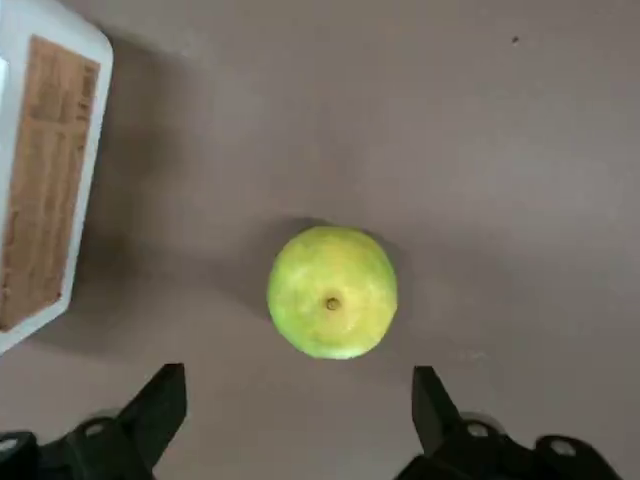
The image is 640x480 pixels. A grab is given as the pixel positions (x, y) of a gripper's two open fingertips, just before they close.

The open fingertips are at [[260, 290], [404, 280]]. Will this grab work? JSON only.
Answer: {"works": true}

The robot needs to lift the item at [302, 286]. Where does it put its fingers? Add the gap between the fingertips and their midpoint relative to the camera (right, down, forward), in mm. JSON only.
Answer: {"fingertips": [[261, 292], [404, 280]], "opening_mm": 90, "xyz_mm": [7, 26, 244]}

